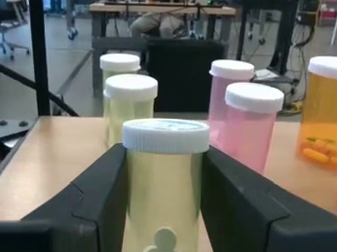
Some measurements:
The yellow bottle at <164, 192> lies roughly 1.7 cm from the fingertips.
